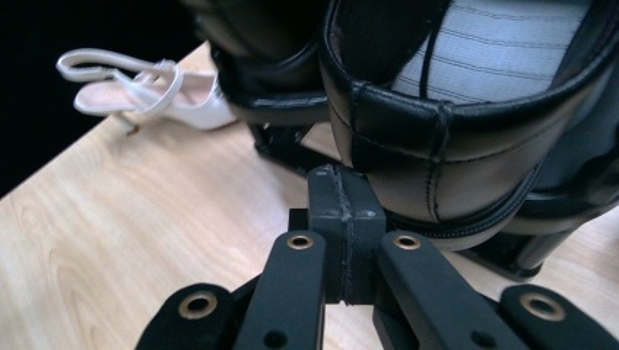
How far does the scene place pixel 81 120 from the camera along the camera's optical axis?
1.586 feet

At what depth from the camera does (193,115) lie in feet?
1.181

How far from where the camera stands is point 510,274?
217 millimetres

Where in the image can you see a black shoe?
[467,146]

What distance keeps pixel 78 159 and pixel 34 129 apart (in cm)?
11.4

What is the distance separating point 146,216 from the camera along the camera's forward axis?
332 millimetres

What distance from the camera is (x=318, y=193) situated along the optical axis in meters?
0.093

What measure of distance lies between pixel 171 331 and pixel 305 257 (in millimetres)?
28

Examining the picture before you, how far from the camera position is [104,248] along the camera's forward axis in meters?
0.321

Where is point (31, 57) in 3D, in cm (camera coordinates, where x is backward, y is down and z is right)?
(-44.1, -16.6, -38.8)

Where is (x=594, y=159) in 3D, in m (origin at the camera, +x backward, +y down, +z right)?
(-0.131, -0.007, 0.119)

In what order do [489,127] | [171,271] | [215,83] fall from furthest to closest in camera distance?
1. [215,83]
2. [171,271]
3. [489,127]

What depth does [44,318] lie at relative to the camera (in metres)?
0.291

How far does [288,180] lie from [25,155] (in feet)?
1.359

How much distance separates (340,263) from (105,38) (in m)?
0.574

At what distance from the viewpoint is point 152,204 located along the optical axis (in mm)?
339

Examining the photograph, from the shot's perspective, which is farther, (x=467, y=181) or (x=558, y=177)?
(x=558, y=177)

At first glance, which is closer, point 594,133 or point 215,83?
point 594,133
